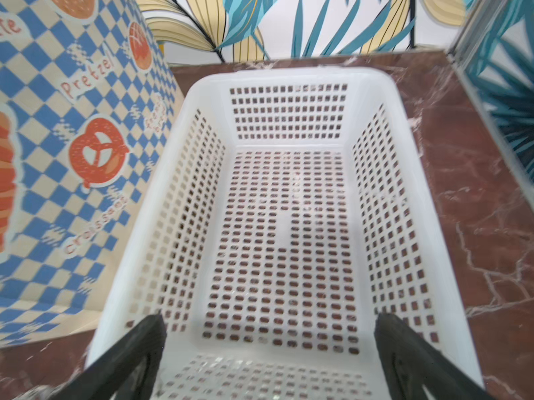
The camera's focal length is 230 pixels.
What lateral correction lines the TCP up with the red logo at (x=99, y=150) in cm?
left by 14.9cm

Is the gripper going to be short of the red logo at (x=99, y=150) even after moving 9cm in the direction it points? Return a boolean.
true

Tell me whether the red logo at (x=99, y=150) is above or below the gripper axis in the wrist view, and how far. I need it in cm.
up by 3.4cm

